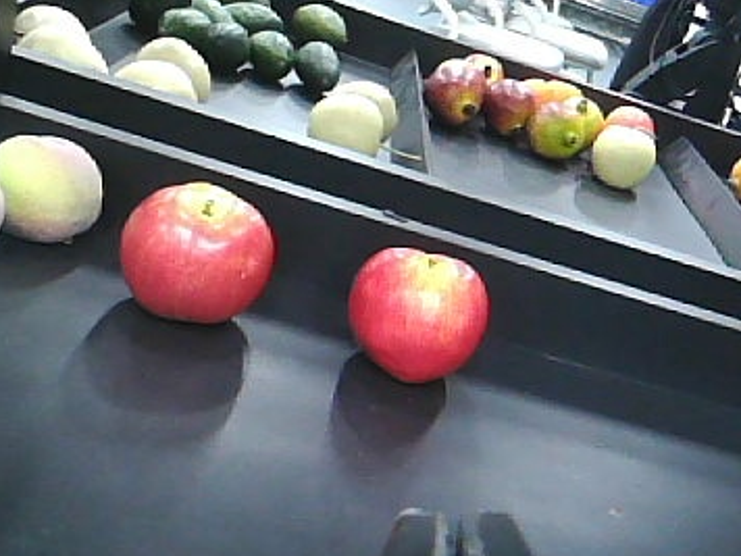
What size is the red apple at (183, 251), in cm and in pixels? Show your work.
Actual span ≈ 9.8 cm
Endpoints: (121, 251), (273, 251)
Span in the image = 273 − 121 = 152 px
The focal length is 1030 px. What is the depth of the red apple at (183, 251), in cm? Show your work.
Distance = focal length × actual span ÷ span in the image = 1030 × 9.8 ÷ 152 = 66.4 cm
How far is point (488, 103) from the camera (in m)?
1.397
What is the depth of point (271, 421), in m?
0.636
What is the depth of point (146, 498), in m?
0.537
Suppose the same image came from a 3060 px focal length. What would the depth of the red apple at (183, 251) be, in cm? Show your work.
Distance = focal length × actual span ÷ span in the image = 3060 × 9.8 ÷ 152 = 197.3 cm
